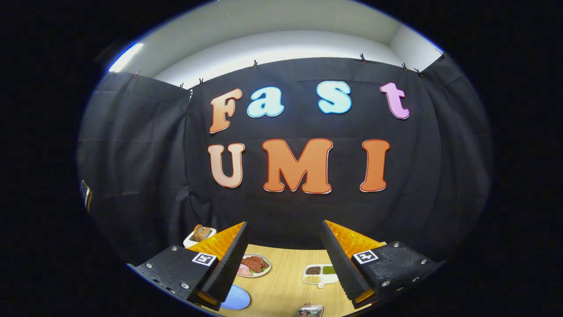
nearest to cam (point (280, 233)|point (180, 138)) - Point (280, 233)
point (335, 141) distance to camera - 26.0 in
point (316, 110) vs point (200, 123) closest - Point (316, 110)
